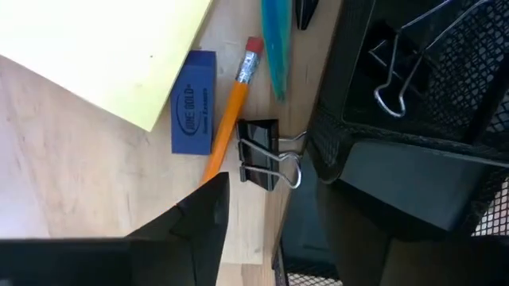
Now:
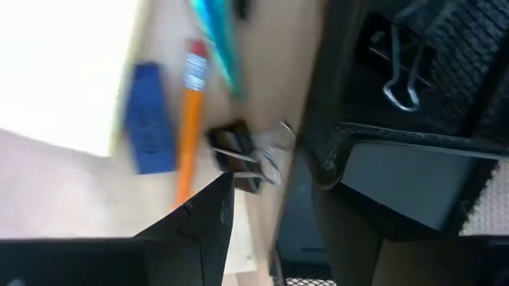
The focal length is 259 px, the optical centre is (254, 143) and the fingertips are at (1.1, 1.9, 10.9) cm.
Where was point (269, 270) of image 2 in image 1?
[271, 265]
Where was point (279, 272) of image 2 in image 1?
[281, 267]
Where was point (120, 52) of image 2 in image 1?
[183, 31]
